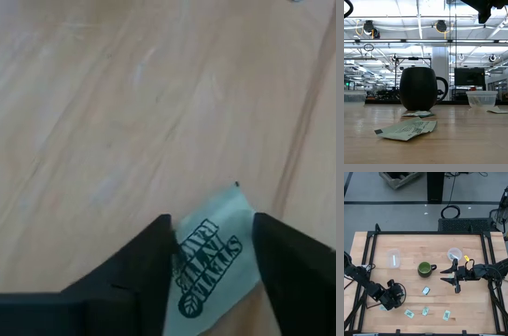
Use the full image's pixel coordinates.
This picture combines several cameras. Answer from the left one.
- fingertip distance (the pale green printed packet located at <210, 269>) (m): 0.02
